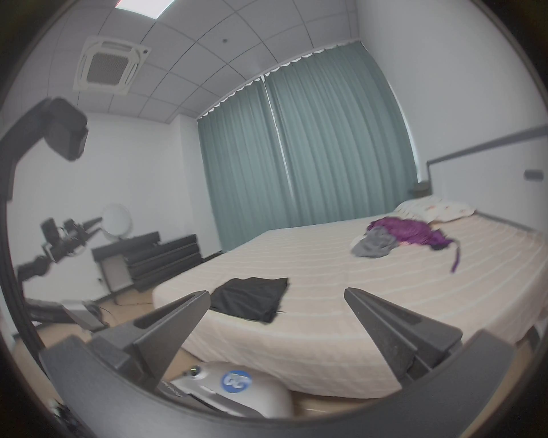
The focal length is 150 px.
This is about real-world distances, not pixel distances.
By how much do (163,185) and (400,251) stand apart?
127.12 inches

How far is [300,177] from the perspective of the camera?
6.421ft

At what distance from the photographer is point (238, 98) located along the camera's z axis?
2.114 metres

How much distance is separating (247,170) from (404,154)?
2223 mm

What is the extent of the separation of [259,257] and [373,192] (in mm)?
1581

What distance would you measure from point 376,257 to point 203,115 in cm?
360.1

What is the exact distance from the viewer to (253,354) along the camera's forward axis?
13.67 inches

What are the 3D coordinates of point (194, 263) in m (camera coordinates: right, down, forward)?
(-1.334, 0.739, 2.269)

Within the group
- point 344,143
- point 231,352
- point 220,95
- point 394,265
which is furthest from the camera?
point 220,95

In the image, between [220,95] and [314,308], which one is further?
[220,95]

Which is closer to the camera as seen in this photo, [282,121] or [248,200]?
[282,121]

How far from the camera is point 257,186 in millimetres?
2270

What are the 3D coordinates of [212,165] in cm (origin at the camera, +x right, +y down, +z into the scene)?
(-115.6, -101.6, 259.7)

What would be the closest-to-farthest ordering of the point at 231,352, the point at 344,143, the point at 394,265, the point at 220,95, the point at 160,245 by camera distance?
the point at 231,352, the point at 394,265, the point at 344,143, the point at 160,245, the point at 220,95

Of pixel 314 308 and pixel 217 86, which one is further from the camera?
pixel 217 86

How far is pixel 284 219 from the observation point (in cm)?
216.4

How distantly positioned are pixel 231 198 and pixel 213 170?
689 millimetres

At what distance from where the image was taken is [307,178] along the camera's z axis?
1.913 meters

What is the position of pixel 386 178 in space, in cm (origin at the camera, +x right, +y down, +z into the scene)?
(137.1, -49.9, 149.9)

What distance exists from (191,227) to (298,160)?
2.094m

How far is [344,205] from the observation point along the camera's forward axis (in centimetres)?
177.5

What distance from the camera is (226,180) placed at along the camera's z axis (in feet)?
8.249

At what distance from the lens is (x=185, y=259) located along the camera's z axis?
84.46 inches
